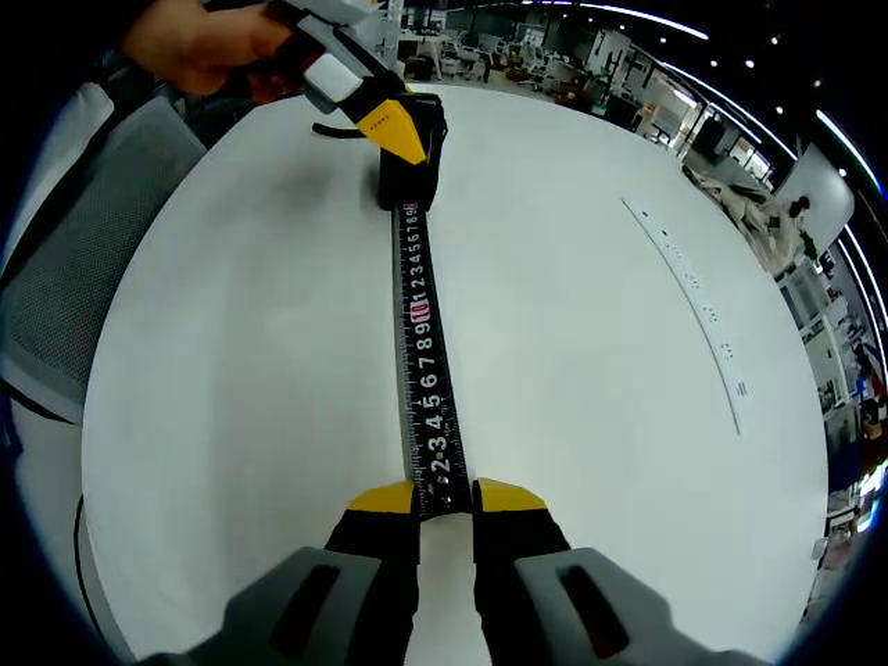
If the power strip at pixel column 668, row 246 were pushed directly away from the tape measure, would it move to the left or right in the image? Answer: Right
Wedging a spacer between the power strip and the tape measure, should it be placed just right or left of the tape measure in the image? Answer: Right
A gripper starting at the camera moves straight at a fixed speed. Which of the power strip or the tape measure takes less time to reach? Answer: The tape measure
